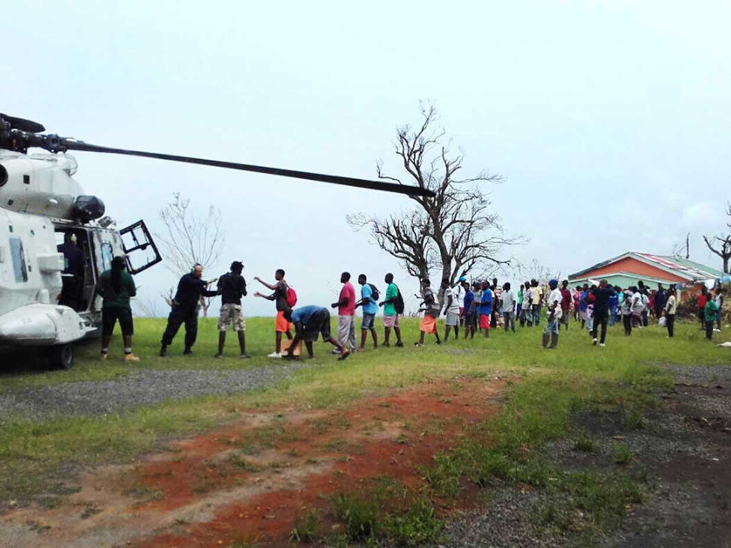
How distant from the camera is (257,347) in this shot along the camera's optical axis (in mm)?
15880

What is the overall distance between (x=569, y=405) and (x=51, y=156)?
908cm

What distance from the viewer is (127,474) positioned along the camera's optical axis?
558 centimetres

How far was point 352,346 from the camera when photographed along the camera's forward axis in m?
15.5

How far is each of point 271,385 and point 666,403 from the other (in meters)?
5.41

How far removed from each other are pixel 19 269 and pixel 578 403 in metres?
8.15

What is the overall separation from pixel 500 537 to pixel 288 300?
9.58 metres

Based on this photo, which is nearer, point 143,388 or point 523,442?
point 523,442

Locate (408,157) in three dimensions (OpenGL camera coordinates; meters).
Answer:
(2.14, 5.74, -37.15)

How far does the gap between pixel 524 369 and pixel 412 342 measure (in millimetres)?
5750

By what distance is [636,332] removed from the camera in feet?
82.2

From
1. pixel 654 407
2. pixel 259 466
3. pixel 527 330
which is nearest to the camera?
pixel 259 466

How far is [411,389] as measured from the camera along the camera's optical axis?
983 centimetres

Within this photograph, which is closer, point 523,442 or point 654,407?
point 523,442

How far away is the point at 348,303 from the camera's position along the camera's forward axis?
49.5 ft

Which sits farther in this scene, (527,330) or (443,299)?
(527,330)

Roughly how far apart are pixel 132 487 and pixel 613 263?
4978cm

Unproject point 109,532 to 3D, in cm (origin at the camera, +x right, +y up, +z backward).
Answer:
(-151, -153, -444)

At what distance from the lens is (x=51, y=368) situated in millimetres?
11503

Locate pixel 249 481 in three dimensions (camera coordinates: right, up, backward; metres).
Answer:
(-0.86, -1.54, -5.60)

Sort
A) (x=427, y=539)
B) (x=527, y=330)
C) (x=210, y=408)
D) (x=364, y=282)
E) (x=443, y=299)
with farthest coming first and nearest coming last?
(x=527, y=330), (x=443, y=299), (x=364, y=282), (x=210, y=408), (x=427, y=539)

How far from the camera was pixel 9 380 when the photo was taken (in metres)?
10.4

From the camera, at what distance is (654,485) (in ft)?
21.2
